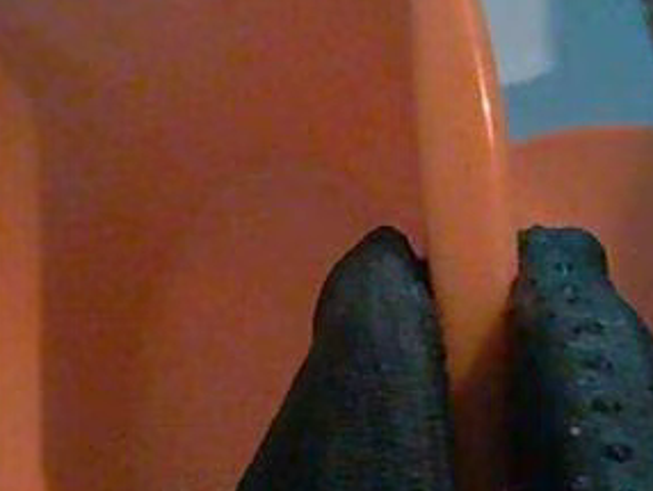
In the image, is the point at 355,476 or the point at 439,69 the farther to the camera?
the point at 439,69

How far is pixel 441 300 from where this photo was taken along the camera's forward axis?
0.084 metres

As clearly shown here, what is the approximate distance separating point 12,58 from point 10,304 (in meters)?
0.060

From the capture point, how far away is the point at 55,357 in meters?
0.230

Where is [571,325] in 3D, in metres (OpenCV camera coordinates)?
(0.020, 0.007, 0.074)

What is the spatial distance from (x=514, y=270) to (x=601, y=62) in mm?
201

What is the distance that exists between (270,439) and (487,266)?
0.086ft

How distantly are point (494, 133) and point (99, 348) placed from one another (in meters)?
0.161

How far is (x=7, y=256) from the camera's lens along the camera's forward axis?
0.764ft

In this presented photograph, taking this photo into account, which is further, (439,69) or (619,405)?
(439,69)

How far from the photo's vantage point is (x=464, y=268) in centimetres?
8.4

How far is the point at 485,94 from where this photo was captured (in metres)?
0.090

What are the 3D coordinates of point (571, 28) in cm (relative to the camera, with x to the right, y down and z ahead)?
(7.9, -6.9, 28.8)

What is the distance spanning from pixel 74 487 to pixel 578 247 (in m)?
0.167

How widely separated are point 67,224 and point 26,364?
0.116ft

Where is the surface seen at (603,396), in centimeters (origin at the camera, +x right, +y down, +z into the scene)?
(2.1, 1.1, 6.7)

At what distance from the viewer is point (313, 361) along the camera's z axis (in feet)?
0.250

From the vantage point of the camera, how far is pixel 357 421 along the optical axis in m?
0.068

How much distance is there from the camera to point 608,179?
20.3 cm

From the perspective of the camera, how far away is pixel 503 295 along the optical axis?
0.083 meters
